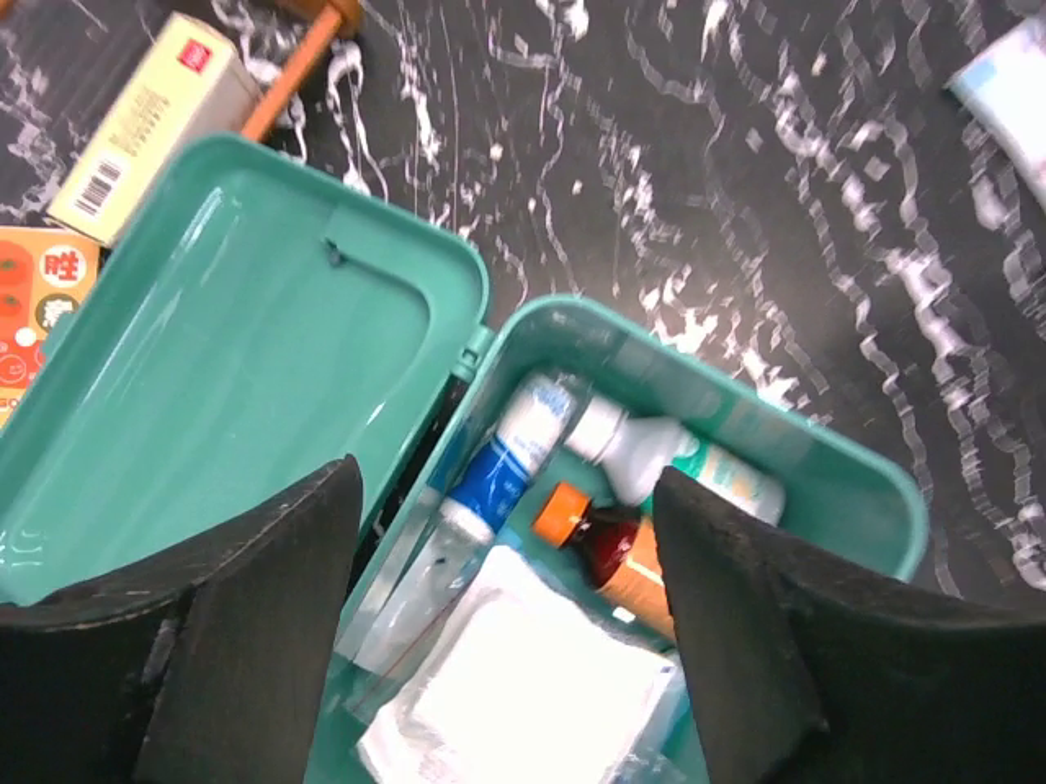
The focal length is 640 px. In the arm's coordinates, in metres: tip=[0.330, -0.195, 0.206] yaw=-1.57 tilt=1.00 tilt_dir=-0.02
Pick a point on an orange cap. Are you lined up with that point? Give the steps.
Orange cap: pixel (561, 515)
Where the gripper would land if lowered vertically: (502, 479)
Offset right in the image: about 0.026 m
Offset up in the image: about -0.016 m
Image right, in the arm's axes = (cos(yaw), sin(yaw)) = (cos(-1.57), sin(-1.57)) = (0.001, -1.000)
Image up, in the arm's axes = (-sin(yaw), cos(yaw)) = (1.000, 0.001)
Move = offset right * image right + offset up * image up = 0.026 * (0.001, -1.000) + (-0.016) * (1.000, 0.001) = (-0.016, -0.026) m
Goal = tip + move = (0.330, -0.195) + (-0.016, -0.026) = (0.314, -0.221) m
Length of the move = sqrt((-0.016)^2 + (-0.026)^2) = 0.031 m
Lined up (within 0.02 m)? 0.031 >= 0.02, so no
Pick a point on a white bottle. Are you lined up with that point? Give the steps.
White bottle: pixel (633, 449)
Where the gripper would land if lowered vertically: (502, 479)
Offset right in the image: about 0.060 m
Offset up in the image: about 0.013 m
Image right, in the arm's axes = (cos(yaw), sin(yaw)) = (cos(-1.57), sin(-1.57)) = (0.001, -1.000)
Image up, in the arm's axes = (-sin(yaw), cos(yaw)) = (1.000, 0.001)
Move = offset right * image right + offset up * image up = 0.060 * (0.001, -1.000) + 0.013 * (1.000, 0.001) = (0.013, -0.060) m
Goal = tip + move = (0.330, -0.195) + (0.013, -0.060) = (0.343, -0.255) m
Length of the move = sqrt(0.013^2 + (-0.060)^2) = 0.061 m
Lined up (within 0.02 m)? 0.061 >= 0.02, so no
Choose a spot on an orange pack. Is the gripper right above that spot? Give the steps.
Orange pack: pixel (49, 265)
Where the gripper would land if lowered vertically: (502, 479)
Offset right in the image: about -0.237 m
Offset up in the image: about 0.110 m
Image right, in the arm's axes = (cos(yaw), sin(yaw)) = (cos(-1.57), sin(-1.57)) = (0.001, -1.000)
Image up, in the arm's axes = (-sin(yaw), cos(yaw)) = (1.000, 0.001)
Move = offset right * image right + offset up * image up = -0.237 * (0.001, -1.000) + 0.110 * (1.000, 0.001) = (0.110, 0.237) m
Goal = tip + move = (0.330, -0.195) + (0.110, 0.237) = (0.440, 0.042) m
Length of the move = sqrt(0.110^2 + 0.237^2) = 0.261 m
Lined up (within 0.02 m)? 0.261 >= 0.02, so no
